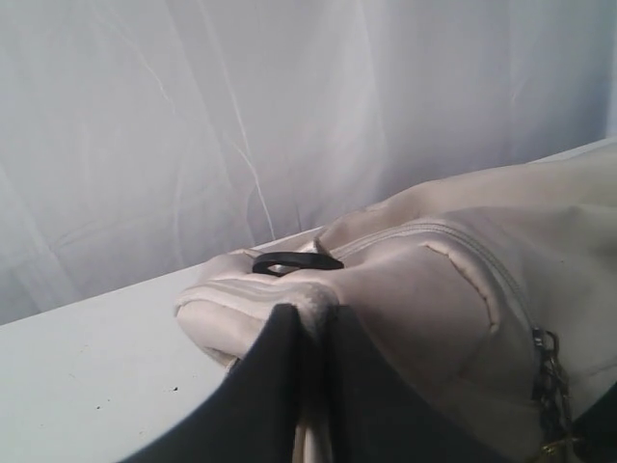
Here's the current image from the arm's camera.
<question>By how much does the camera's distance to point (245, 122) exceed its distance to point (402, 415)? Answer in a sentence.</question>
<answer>It's 66.2cm farther away.</answer>
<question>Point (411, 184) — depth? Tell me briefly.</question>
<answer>About 85.1cm from the camera.</answer>
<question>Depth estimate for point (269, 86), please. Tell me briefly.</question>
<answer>Looks like 71.1cm.</answer>
